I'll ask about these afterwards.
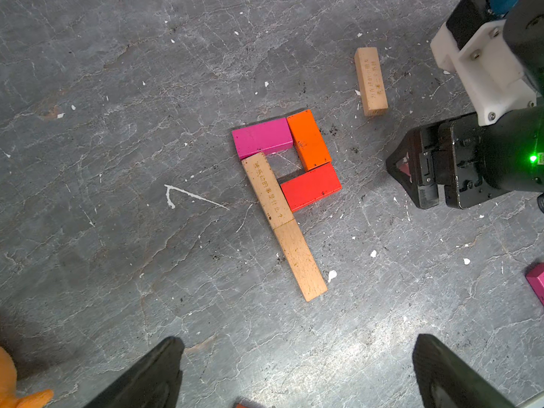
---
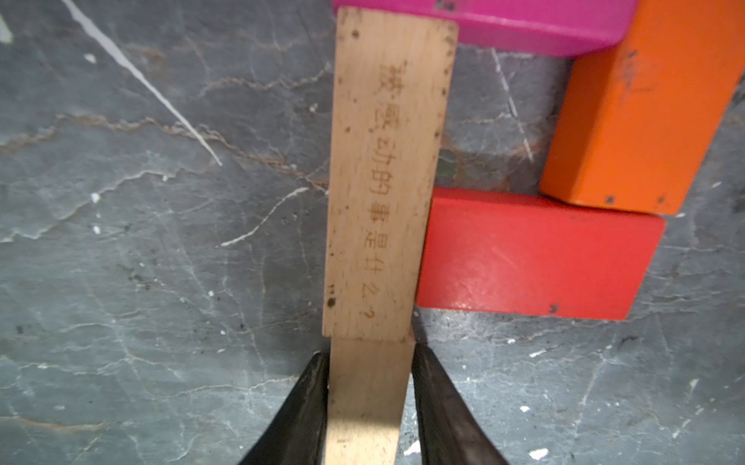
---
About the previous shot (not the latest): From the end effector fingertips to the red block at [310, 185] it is one hundred eighty-six millimetres.
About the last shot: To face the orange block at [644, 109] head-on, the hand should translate fifty-nine millimetres to the right and eighty-three millimetres up.
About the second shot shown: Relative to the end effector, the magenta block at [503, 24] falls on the right.
